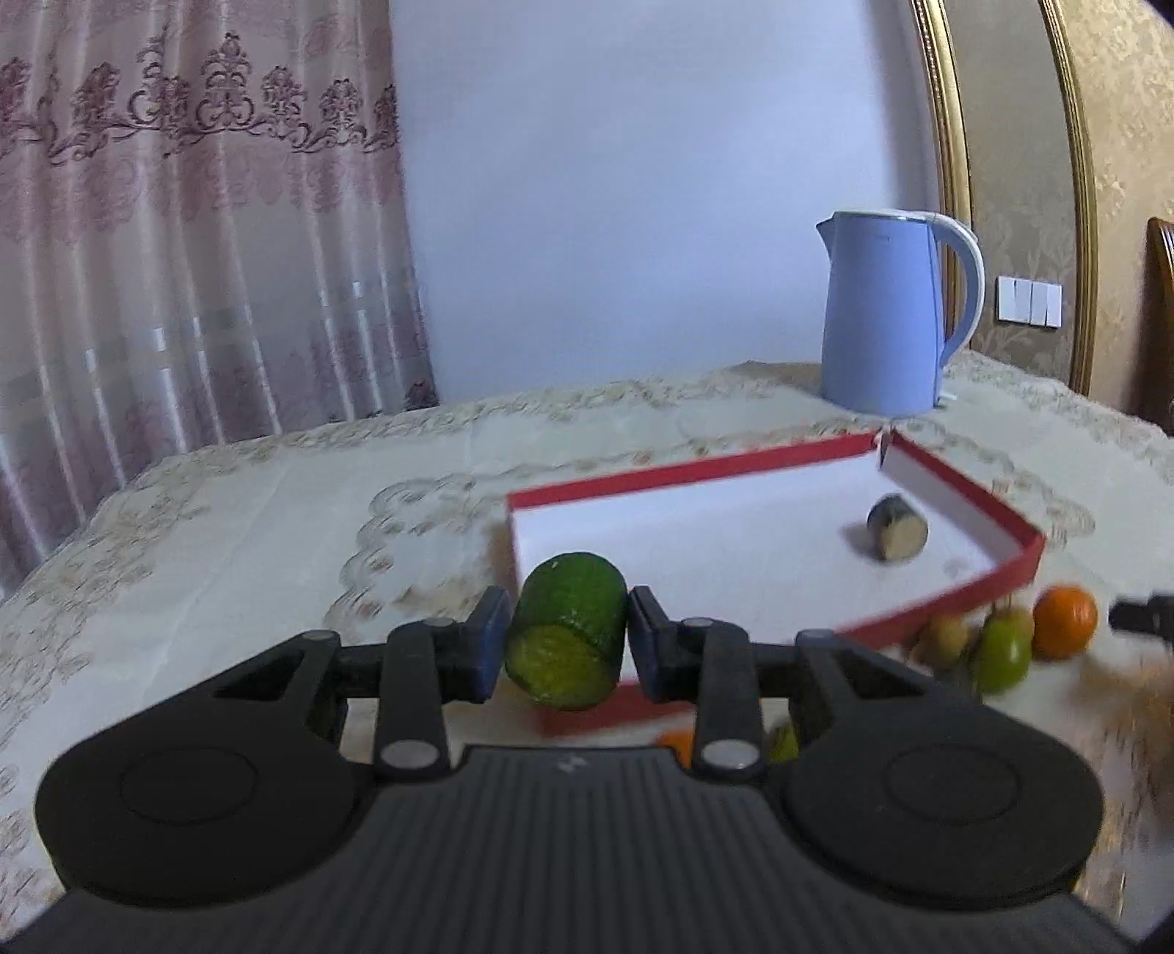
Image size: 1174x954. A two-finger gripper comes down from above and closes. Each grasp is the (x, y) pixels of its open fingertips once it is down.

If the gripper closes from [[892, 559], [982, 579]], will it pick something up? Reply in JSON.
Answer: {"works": false, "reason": "finger_hits_object"}

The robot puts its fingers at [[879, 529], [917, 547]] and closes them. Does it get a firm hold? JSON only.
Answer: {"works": false, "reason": "too_narrow"}

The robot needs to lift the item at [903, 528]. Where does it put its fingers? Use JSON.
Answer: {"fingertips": [[850, 531], [938, 550]]}

